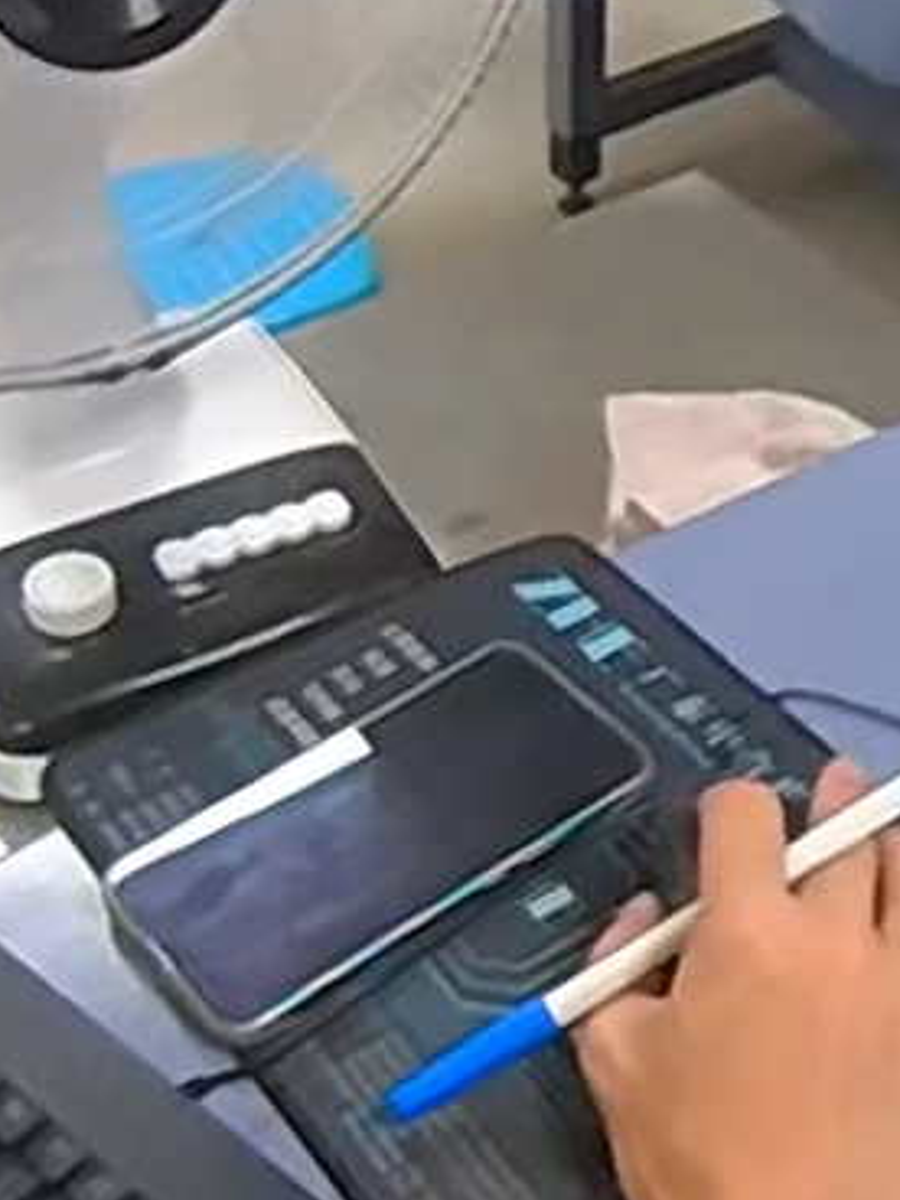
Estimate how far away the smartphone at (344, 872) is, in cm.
62.5
